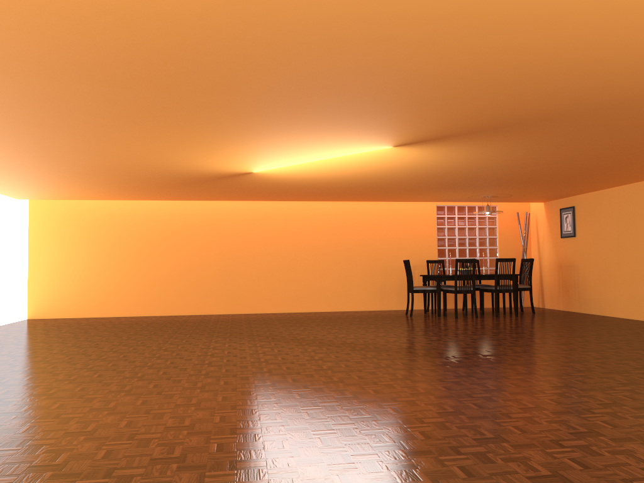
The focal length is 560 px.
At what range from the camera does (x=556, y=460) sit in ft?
6.57

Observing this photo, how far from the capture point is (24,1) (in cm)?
209

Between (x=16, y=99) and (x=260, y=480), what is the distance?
2.69 meters

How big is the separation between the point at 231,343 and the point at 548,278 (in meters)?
5.81

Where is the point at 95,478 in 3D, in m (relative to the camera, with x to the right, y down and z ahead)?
(-0.76, 0.80, 1.88)

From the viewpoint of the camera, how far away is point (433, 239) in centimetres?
920

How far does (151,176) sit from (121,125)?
2188mm

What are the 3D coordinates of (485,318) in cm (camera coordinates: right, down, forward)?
(218, 102, 741)

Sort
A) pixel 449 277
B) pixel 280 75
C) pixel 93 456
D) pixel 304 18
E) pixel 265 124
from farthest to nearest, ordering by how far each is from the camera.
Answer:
pixel 449 277
pixel 265 124
pixel 280 75
pixel 304 18
pixel 93 456

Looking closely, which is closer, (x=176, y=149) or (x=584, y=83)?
(x=584, y=83)

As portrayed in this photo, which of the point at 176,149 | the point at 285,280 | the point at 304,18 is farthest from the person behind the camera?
the point at 285,280

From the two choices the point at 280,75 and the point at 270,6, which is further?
the point at 280,75

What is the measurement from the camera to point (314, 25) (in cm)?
233

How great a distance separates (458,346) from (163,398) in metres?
2.73

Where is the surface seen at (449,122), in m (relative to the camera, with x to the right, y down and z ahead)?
(0.90, -0.84, 3.93)

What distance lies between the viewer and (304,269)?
8860 mm

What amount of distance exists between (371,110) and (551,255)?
6294mm

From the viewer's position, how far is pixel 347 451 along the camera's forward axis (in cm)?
213

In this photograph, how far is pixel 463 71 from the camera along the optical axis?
2.91 m

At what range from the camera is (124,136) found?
4.23 meters

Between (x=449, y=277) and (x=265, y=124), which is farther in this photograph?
(x=449, y=277)

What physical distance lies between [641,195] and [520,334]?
273 cm

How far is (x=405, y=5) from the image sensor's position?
217 cm
